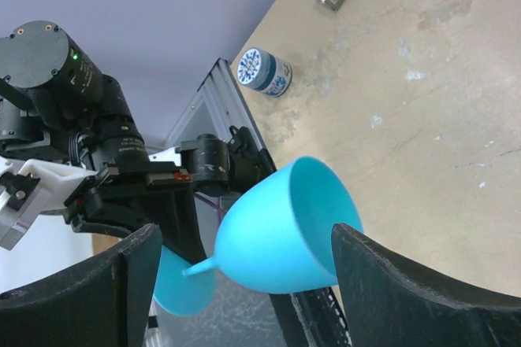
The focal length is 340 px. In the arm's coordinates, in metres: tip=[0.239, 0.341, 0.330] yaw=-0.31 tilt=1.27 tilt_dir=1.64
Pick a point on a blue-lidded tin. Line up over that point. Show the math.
Blue-lidded tin: at (263, 70)
Going straight down, the gripper lands at: (481, 245)
Offset right in the picture: about -0.247 m
Offset up in the picture: about 0.283 m
Picture right, in the arm's axes = (cos(yaw), sin(yaw)) = (cos(-0.31), sin(-0.31)) = (0.952, -0.305)
Picture up, in the arm's axes = (-sin(yaw), cos(yaw)) = (0.305, 0.952)
Move = offset right * picture right + offset up * picture up = -0.247 * (0.952, -0.305) + 0.283 * (0.305, 0.952) = (-0.149, 0.345) m
Target = tip + move = (0.239, 0.341) + (-0.149, 0.345) = (0.090, 0.686) m
Length of the move = sqrt((-0.149)^2 + 0.345^2) = 0.376 m
Lined up before moving (within 0.02 m)? 0.376 >= 0.02, so no
